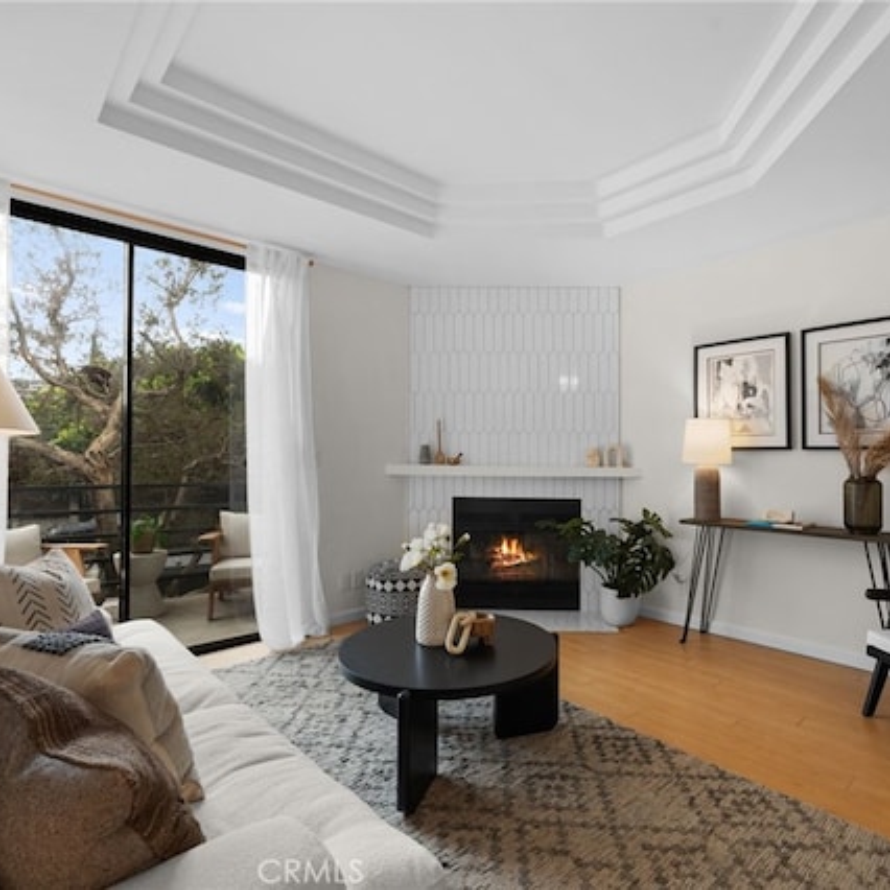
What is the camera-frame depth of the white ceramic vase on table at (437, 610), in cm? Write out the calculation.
Opposite edges: (441, 578), (427, 647)
Actual size across the view ≈ 29.5 cm
Size in pixels = √((441 − 427)² + (647 − 578)²) = 70 px
Focal length ≈ 630 px
Distance from the camera = focal length × actual size ÷ size in pixels = 630 × 29.5 ÷ 70 = 265.5 cm
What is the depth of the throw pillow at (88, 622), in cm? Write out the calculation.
Opposite edges: (64, 630), (112, 639)
Actual size across the view ≈ 14.8 cm
Size in pixels = √((112 − 64)² + (639 − 630)²) = 49 px
Distance from the camera = focal length × actual size ÷ size in pixels = 630 × 14.8 ÷ 49 = 190.3 cm
